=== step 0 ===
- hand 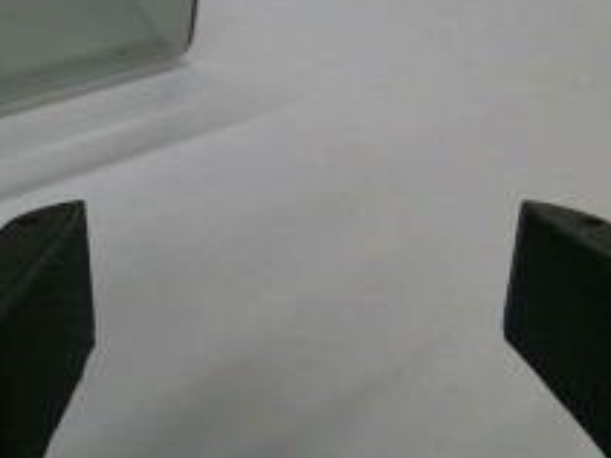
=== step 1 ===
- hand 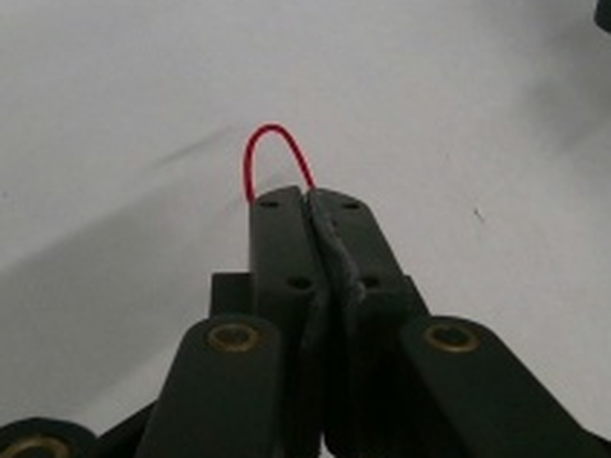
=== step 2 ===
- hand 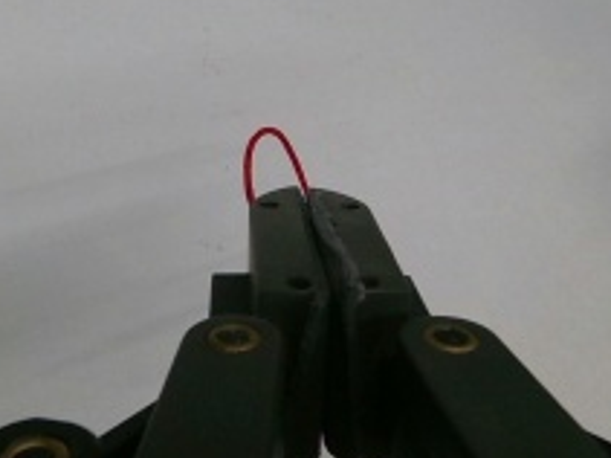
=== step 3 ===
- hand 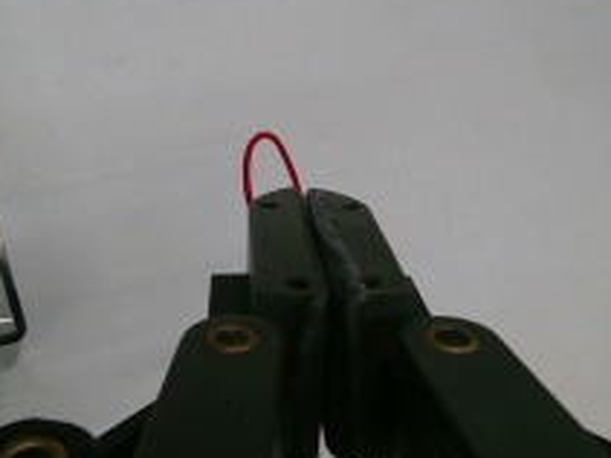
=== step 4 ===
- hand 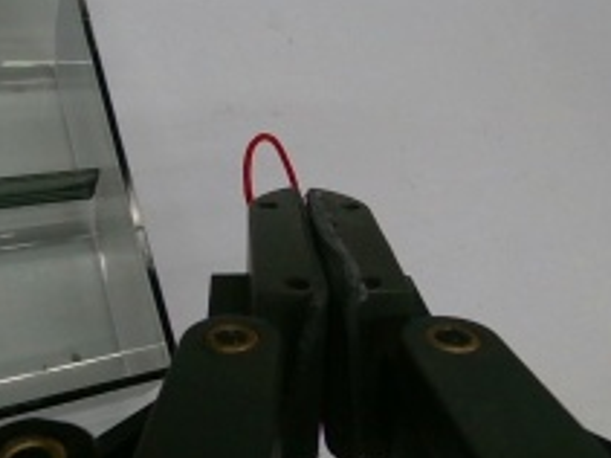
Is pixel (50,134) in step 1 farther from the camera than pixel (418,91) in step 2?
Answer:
no
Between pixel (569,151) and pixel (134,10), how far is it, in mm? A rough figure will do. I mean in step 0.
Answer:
approximately 137mm
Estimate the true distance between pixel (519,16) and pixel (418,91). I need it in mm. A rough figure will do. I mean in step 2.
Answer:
approximately 89mm
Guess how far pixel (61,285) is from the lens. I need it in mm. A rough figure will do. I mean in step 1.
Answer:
approximately 121mm
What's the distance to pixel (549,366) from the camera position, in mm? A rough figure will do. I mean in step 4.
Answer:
approximately 241mm
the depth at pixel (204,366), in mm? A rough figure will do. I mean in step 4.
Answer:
approximately 69mm
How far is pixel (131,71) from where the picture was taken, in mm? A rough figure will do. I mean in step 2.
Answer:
approximately 192mm
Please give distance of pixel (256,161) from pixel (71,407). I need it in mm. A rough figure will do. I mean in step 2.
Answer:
approximately 93mm
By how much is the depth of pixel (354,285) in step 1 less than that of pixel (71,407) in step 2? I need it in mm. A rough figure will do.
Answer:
63mm
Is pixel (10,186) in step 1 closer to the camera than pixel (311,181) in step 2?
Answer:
yes
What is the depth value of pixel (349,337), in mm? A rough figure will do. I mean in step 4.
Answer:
approximately 86mm
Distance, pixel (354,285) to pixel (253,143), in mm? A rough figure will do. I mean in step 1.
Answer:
approximately 74mm
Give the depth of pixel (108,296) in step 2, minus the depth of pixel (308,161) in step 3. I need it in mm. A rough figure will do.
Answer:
-63mm
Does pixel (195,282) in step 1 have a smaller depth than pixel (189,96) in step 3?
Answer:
yes
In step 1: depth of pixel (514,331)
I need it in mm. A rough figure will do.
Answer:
approximately 180mm
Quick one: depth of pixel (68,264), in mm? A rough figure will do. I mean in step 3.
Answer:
approximately 176mm
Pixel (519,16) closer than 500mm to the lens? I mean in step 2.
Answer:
yes
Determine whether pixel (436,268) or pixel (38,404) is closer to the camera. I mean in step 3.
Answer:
pixel (38,404)
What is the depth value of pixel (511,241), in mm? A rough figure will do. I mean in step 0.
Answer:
approximately 173mm
